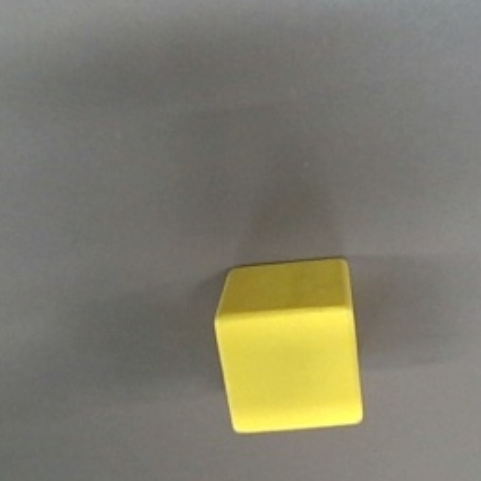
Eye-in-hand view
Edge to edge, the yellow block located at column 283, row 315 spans 2.0 inches.
